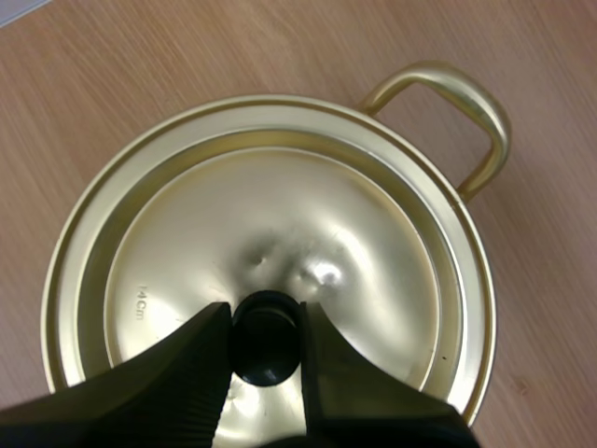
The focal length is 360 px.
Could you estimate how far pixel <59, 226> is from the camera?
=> ~20 cm
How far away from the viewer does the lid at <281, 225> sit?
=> ~14 cm
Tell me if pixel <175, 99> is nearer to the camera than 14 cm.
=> Nope
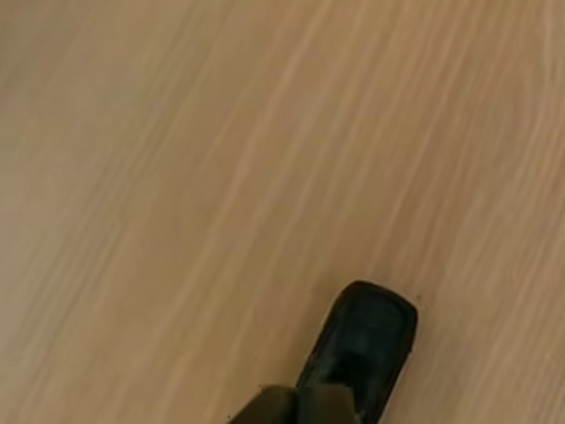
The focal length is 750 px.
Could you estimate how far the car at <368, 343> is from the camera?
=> ~29 cm
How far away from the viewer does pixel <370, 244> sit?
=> ~32 cm
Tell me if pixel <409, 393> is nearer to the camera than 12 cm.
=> Nope
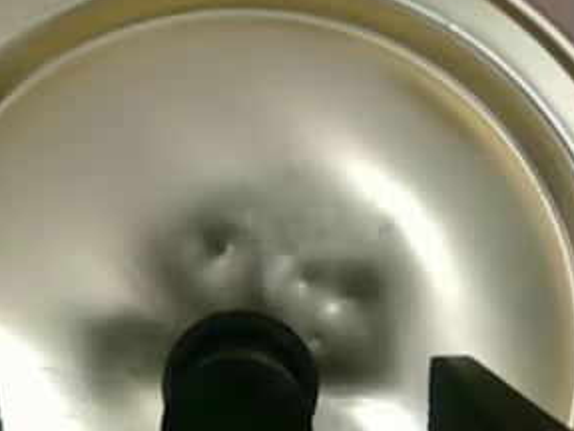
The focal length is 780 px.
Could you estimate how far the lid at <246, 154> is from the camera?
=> ~15 cm
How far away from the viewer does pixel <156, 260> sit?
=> ~15 cm
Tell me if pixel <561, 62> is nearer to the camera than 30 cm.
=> Yep
